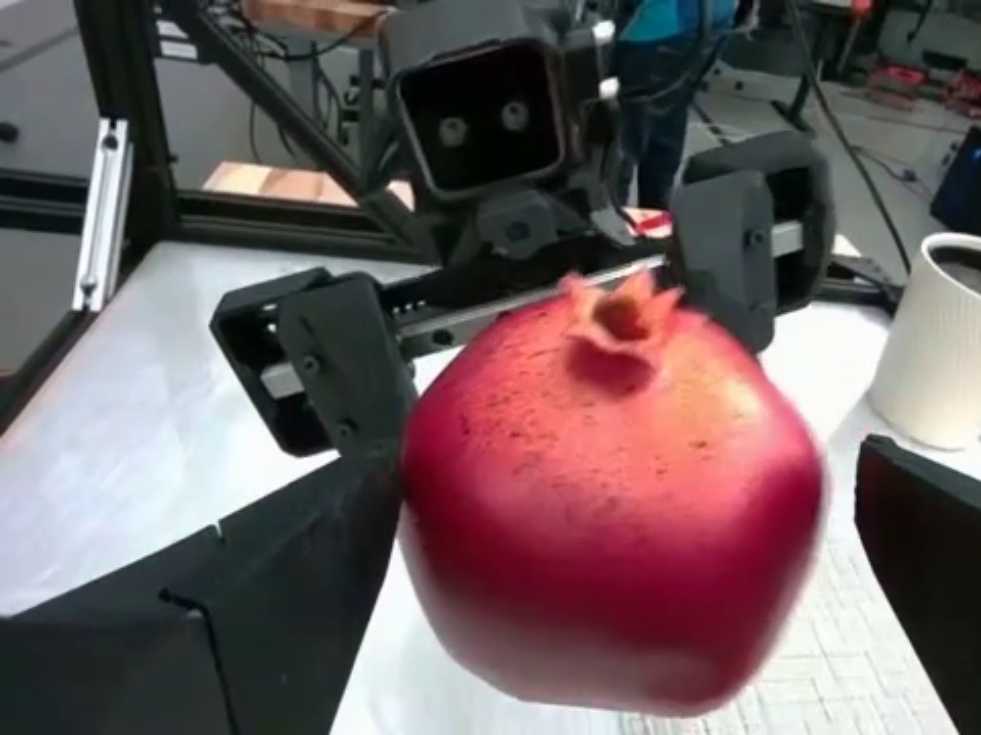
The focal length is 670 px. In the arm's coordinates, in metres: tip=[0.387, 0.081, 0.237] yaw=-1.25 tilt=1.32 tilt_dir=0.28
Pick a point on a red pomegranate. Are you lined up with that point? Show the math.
Red pomegranate: pixel (612, 462)
Where the gripper would land, going straight down: (641, 477)
Error right in the image: about -0.007 m
Error up in the image: about -0.007 m (measured parallel to the ground, though from here the point appears above the landing spot)
Image right, in the arm's axes = (cos(yaw), sin(yaw)) = (cos(-1.25), sin(-1.25)) = (0.315, -0.949)
Image up, in the arm's axes = (-sin(yaw), cos(yaw)) = (0.949, 0.315)
Move = error right * image right + error up * image up = -0.007 * (0.315, -0.949) + (-0.007) * (0.949, 0.315) = (-0.009, 0.004) m
Goal = tip + move = (0.387, 0.081) + (-0.009, 0.004) = (0.378, 0.085) m
Length of the move = sqrt((-0.009)^2 + 0.004^2) = 0.010 m
Lined up (within 0.02 m)? 0.010 < 0.02, so yes
